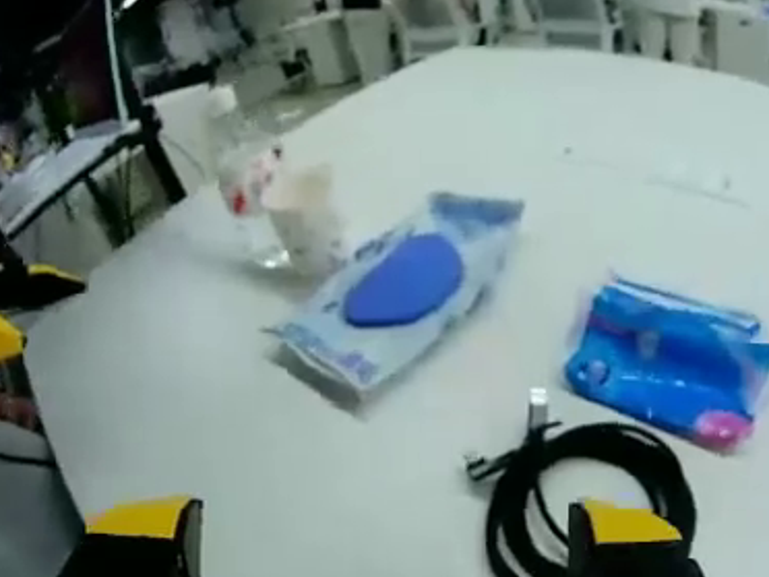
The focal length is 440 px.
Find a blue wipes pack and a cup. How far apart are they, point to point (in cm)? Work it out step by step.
Blue wipes pack: pixel (410, 282), depth ≈ 34.0 cm
Cup: pixel (309, 226), depth ≈ 34.9 cm
Gap across the image ≈ 9.3 cm
Depth gap = 34.9 - 34.0 = 0.9 cm
Straight-line distance = √(gap across the image² + depth gap²) = √(9.3² + 0.9²) = 9.3 cm
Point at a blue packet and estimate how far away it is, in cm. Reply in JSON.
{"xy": [681, 365], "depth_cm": 21.9}
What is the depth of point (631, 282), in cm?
29.7
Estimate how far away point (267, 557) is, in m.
0.211
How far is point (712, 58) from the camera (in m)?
1.895
